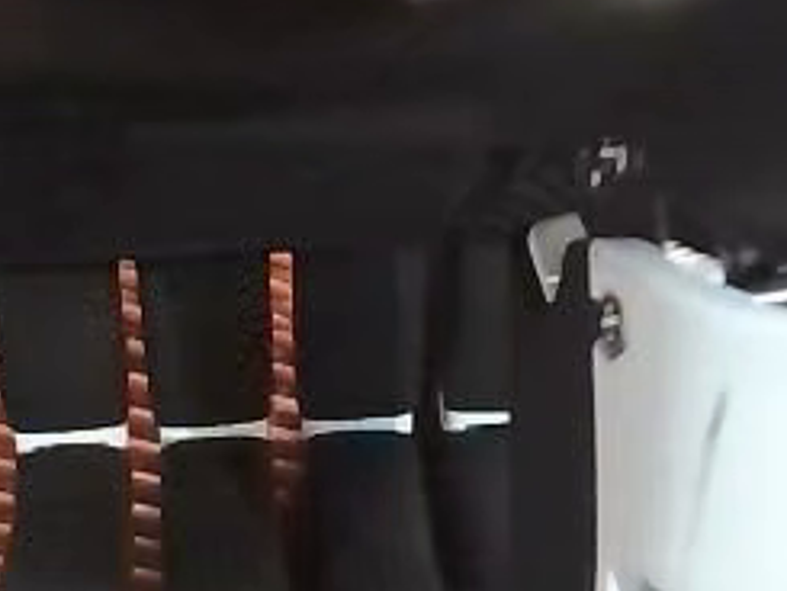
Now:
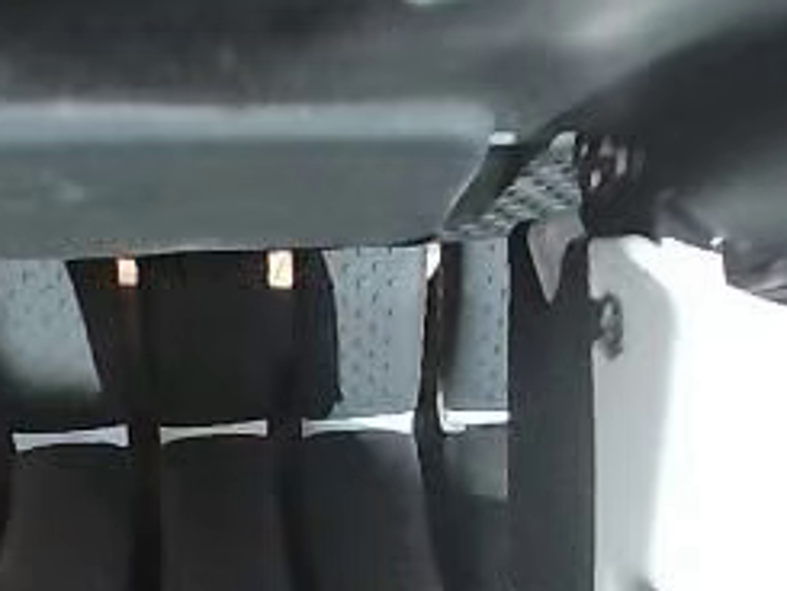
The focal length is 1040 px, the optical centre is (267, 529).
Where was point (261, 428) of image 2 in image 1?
moved
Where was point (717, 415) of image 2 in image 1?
moved
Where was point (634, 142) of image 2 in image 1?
on the gripper
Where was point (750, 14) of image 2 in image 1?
on the gripper
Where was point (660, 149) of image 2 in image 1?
on the gripper
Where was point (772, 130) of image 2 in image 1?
on the gripper
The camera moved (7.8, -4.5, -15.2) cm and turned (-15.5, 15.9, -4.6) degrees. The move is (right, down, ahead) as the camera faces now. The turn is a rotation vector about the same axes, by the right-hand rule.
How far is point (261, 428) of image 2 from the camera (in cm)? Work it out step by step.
Same point in image 1: it moved, so can't triangulate
Depth ≈ 8.2 cm
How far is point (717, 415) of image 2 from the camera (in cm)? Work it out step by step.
Same point in image 1: it moved, so can't triangulate
Depth ≈ 4.5 cm
